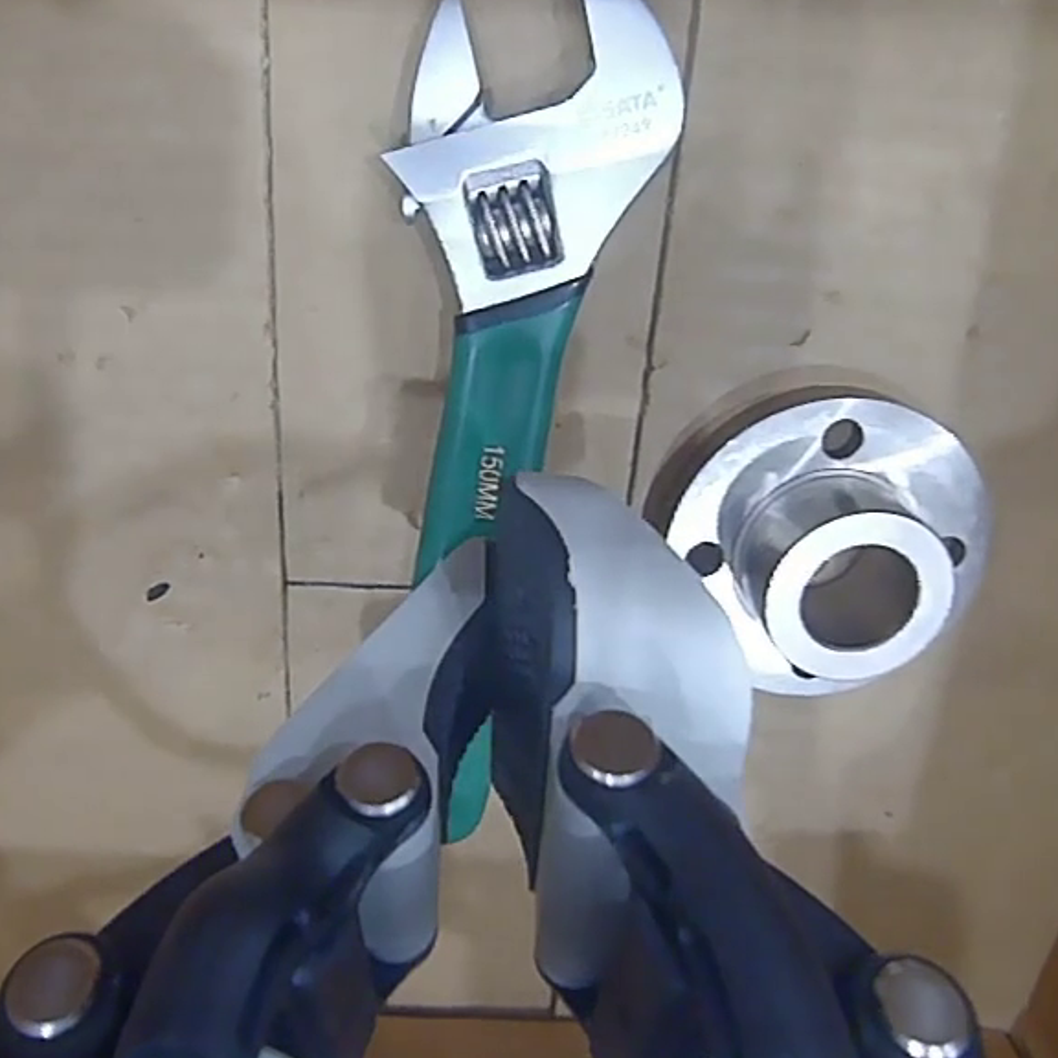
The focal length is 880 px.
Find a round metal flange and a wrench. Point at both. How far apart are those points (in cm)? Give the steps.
Round metal flange: pixel (829, 520), depth ≈ 13.9 cm
Wrench: pixel (518, 197), depth ≈ 13.5 cm
Offset across the image ≈ 7.0 cm
Depth offset = 13.9 - 13.5 = 0.4 cm
Straight-line distance = √(offset across the image² + depth offset²) = √(7.0² + 0.4²) = 7.0 cm
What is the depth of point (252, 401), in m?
0.15
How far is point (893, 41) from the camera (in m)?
0.13
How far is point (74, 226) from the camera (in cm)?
13.8
